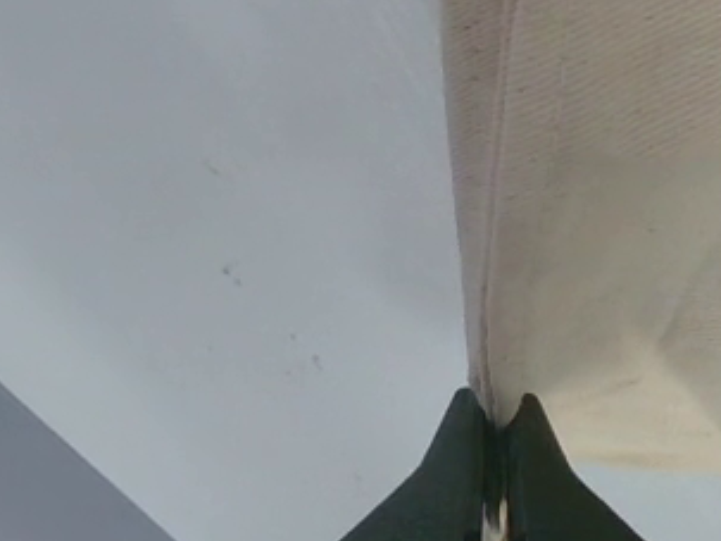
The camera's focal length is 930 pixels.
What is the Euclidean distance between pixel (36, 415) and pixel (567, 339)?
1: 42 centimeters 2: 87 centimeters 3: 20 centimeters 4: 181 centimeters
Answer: 3: 20 centimeters
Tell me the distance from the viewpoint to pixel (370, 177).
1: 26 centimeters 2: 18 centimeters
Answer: 2: 18 centimeters
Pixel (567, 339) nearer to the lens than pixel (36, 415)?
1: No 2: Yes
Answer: 2: Yes
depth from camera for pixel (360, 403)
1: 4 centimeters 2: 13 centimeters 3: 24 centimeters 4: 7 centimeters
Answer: 3: 24 centimeters
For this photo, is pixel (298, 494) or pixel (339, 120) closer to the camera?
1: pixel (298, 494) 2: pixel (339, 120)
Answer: 2: pixel (339, 120)
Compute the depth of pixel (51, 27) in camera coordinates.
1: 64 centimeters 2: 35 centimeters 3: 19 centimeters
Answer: 3: 19 centimeters
